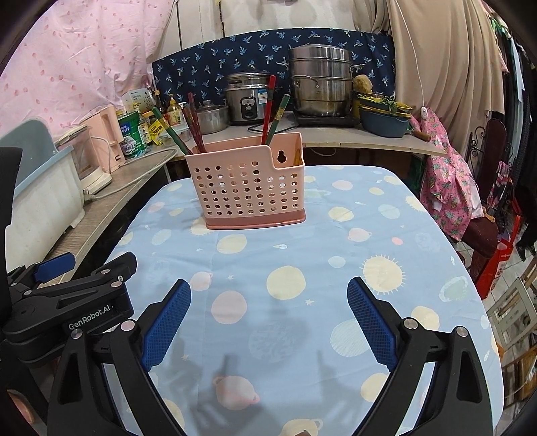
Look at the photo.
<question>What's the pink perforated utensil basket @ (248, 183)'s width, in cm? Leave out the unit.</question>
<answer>17.9</answer>
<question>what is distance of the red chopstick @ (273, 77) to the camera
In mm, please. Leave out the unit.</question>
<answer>243</answer>
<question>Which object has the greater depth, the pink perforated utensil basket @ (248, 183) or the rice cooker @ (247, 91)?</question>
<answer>rice cooker</answer>
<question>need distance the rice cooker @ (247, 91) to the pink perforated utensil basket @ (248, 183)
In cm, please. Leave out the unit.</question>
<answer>70.3</answer>
